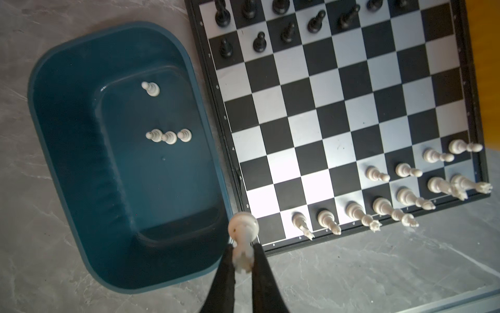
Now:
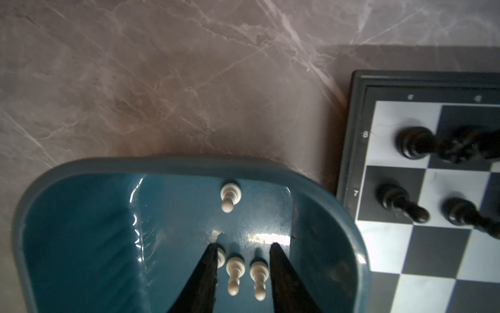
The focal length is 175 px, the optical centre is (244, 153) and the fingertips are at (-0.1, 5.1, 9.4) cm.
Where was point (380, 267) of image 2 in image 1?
[240, 94]
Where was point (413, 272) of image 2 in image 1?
[258, 90]
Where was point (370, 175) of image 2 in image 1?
[212, 43]
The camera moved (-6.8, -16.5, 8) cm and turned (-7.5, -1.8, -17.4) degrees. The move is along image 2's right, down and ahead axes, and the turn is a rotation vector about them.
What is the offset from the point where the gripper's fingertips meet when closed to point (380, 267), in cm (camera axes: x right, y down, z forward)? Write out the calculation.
Match in image 1: (240, 94)
Lens distortion: small
With the camera's turn undone = (240, 94) rotated by (7.5, 1.8, 17.4) degrees = (268, 70)
Shift in y = 70 - 267 = -197 px
Pixels from centre = 70 - 153 = -83 px
Depth = (focal length · move down - pixels from centre · move ahead) / shift = (175 · (-16.5) - (-83) · 8) / (-197) = (-2887.5 - (-664)) / (-197) = -2223.5 / (-197) = 11.3 cm
Right of the camera ≈ 8.8 cm
Down from the camera ≈ 6.9 cm
From the fingertips = (right, down, depth) - fingertips = (8.8, 6.9, 11.3) - (-0.1, 5.1, 9.4) = (8.9, 1.8, 1.9) cm
Between the fingers? no
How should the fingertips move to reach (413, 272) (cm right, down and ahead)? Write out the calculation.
Match in image 1: (258, 90)
Lens distortion: small
With the camera's turn undone = (258, 90) rotated by (7.5, 1.8, 17.4) degrees = (287, 71)
Shift in y = 71 - 272 = -201 px
Pixels from centre = 71 - 153 = -82 px
Depth = (focal length · move down - pixels from centre · move ahead) / shift = (175 · (-16.5) - (-82) · 8) / (-201) = (-2887.5 - (-656)) / (-201) = -2231.5 / (-201) = 11.1 cm
Right of the camera ≈ 10.8 cm
Down from the camera ≈ 7.1 cm
From the fingertips = (right, down, depth) - fingertips = (10.8, 7.1, 11.1) - (-0.1, 5.1, 9.4) = (10.9, 2.0, 1.7) cm
Between the fingers? no
